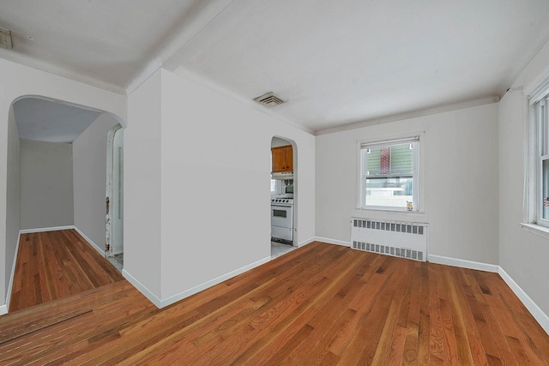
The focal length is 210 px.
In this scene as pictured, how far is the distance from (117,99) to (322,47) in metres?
2.51

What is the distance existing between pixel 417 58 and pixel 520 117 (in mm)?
1433

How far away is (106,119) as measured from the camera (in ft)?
11.8

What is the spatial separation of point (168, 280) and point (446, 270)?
3710mm

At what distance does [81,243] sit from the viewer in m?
4.43

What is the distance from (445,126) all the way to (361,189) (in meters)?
1.63

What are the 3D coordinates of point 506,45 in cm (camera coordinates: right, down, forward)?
(211, -125, 192)

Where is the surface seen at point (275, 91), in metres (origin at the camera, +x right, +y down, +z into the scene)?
(0.02, -1.23, 2.83)

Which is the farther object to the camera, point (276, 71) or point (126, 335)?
point (276, 71)

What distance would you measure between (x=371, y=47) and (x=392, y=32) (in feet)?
0.69

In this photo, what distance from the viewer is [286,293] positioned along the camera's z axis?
2406 millimetres

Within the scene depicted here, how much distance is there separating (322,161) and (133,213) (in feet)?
11.7

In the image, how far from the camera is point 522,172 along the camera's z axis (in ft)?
7.54

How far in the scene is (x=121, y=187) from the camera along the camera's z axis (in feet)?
12.2

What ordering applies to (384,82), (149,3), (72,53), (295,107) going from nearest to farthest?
(149,3) < (72,53) < (384,82) < (295,107)

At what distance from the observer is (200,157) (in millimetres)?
2467

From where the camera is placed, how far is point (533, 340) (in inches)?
66.0

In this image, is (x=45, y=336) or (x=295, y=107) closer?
(x=45, y=336)

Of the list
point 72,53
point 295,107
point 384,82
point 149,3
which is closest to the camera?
point 149,3

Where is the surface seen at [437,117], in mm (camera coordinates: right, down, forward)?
(2614, -1049, 3400)

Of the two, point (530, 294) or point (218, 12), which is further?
point (530, 294)

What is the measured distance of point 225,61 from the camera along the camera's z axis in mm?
2156

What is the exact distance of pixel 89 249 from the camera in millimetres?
4008
